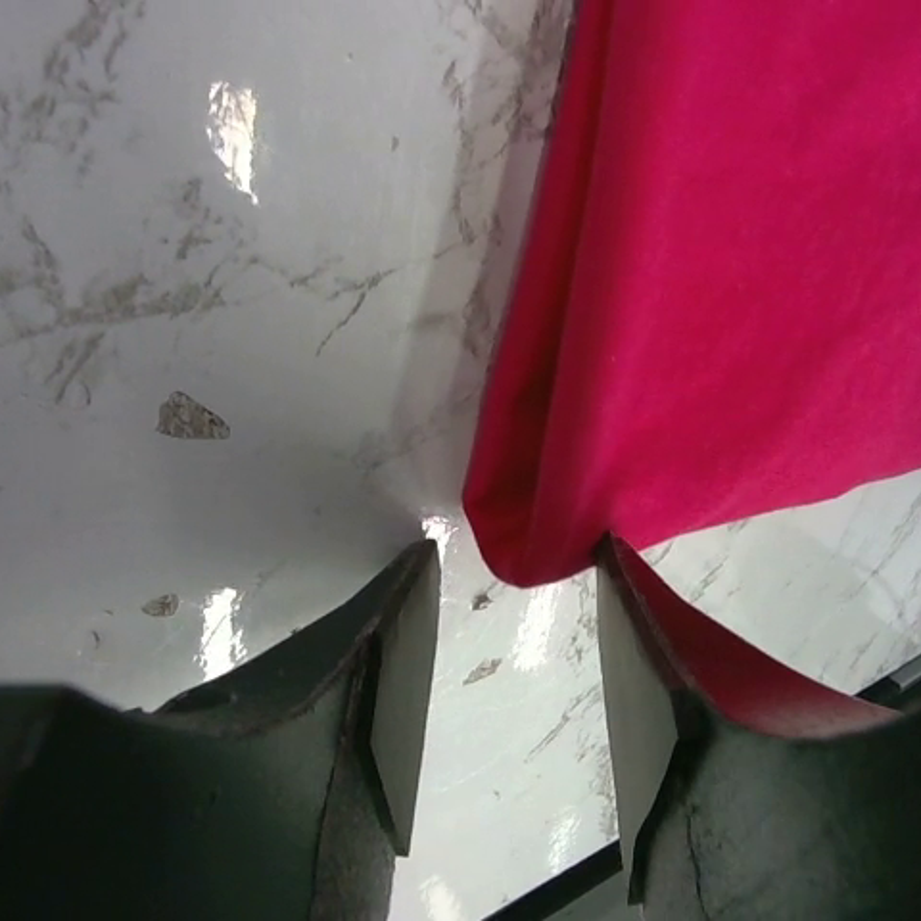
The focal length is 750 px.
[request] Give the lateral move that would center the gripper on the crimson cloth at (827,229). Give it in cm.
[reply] 6.2 cm to the right, roughly.
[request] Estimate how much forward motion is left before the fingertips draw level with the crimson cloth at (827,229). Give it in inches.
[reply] Something like 1.9 in.
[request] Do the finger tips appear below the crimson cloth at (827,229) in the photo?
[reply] Yes.
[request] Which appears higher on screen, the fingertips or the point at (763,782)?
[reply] The fingertips are higher in the image.
